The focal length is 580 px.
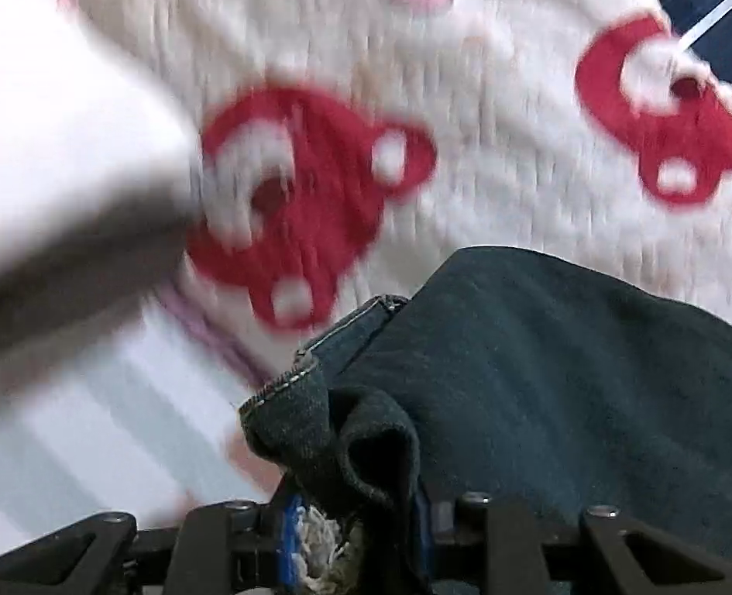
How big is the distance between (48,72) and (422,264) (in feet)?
1.150

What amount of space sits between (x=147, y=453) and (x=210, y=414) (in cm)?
9.5

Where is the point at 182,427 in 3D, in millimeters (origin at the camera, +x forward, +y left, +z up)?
(453, 152, -106)

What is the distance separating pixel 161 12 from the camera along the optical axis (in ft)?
1.671

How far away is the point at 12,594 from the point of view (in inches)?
2.33

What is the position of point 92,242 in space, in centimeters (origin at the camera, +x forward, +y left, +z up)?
(30.6, 15.7, 3.4)

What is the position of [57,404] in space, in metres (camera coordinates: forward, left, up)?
(0.367, 0.221, -0.074)

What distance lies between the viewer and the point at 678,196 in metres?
0.487

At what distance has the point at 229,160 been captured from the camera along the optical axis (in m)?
0.525

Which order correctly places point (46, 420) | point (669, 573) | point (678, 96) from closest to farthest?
point (669, 573), point (46, 420), point (678, 96)

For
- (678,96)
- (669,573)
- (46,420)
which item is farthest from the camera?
(678,96)

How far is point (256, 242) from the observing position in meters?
0.537

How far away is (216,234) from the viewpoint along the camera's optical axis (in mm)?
541

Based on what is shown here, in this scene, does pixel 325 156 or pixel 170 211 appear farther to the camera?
pixel 325 156

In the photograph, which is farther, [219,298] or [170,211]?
[219,298]

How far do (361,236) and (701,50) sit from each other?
2.292 metres

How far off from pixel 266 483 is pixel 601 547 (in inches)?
17.28

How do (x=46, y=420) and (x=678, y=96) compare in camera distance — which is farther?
(x=678, y=96)

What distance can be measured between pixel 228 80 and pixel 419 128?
0.609ft

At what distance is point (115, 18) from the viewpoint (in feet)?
1.685

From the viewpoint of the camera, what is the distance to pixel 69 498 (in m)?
0.322

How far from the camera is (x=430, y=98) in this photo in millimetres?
496

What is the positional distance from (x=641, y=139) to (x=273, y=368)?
42.1cm
